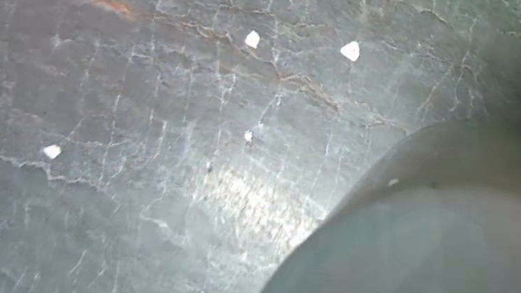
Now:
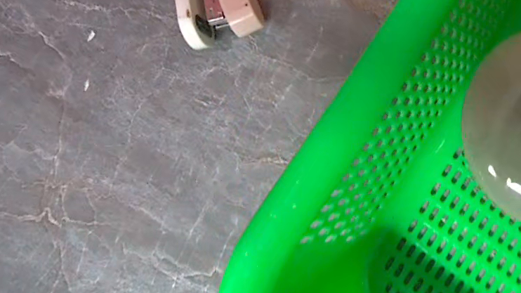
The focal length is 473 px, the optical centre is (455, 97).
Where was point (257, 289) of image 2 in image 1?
out of view
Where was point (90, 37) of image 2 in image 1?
out of view
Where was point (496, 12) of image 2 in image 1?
out of view
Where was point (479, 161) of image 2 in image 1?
out of view
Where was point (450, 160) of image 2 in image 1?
out of view
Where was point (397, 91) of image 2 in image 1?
out of view
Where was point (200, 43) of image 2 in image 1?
out of view
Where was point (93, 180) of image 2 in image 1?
out of view
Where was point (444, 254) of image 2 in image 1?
out of view
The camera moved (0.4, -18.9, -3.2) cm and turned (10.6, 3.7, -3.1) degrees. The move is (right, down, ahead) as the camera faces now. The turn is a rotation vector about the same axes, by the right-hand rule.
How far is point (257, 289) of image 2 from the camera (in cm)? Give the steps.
Same point in image 1: out of view, so can't triangulate
Depth ≈ 18.5 cm
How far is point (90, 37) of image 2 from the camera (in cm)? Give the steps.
Same point in image 1: out of view, so can't triangulate
Depth ≈ 29.9 cm
